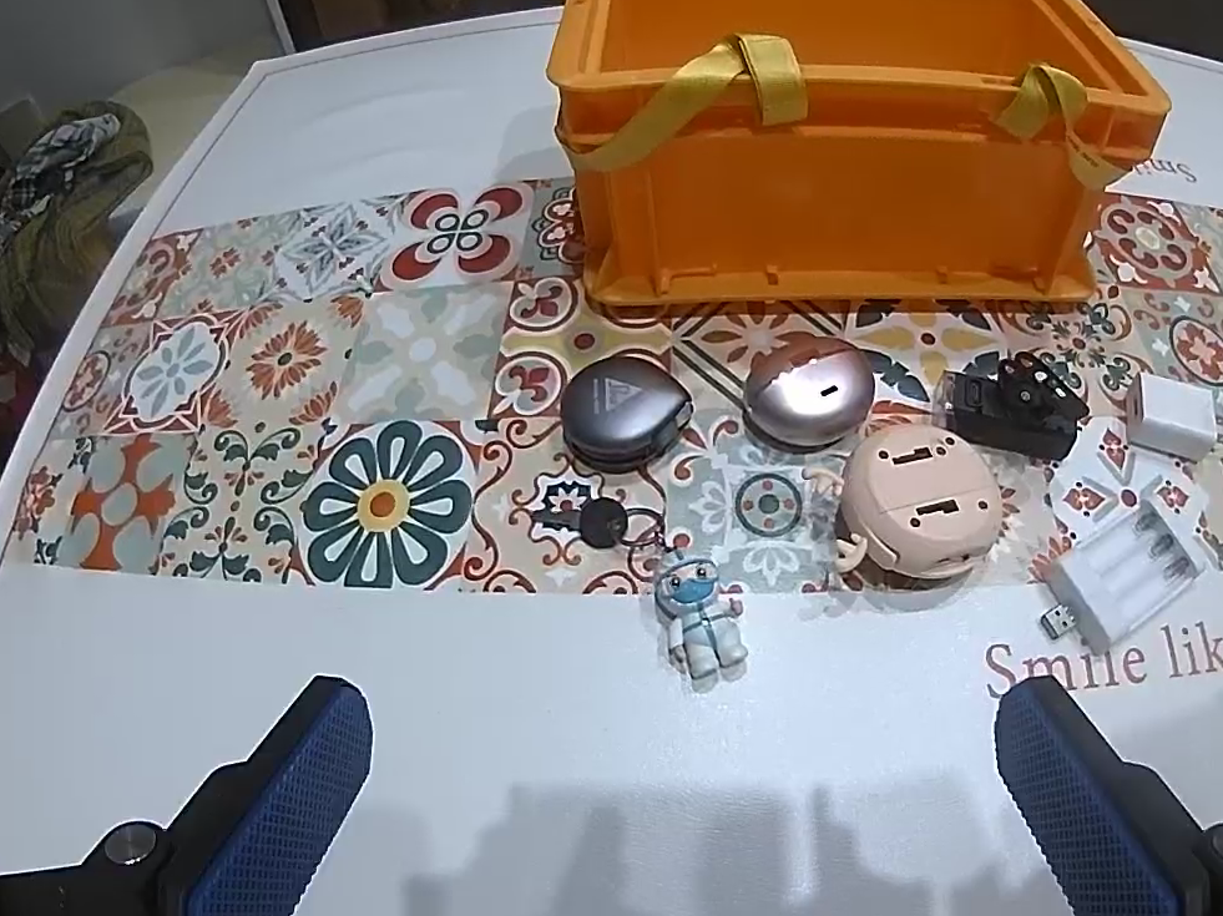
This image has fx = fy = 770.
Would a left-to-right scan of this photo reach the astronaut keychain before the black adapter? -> yes
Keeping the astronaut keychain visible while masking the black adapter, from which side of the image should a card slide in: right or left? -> right
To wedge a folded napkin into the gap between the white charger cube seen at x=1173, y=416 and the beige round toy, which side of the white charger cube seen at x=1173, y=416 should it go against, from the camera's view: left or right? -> left
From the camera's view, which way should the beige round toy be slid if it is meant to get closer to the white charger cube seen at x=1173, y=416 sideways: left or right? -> right
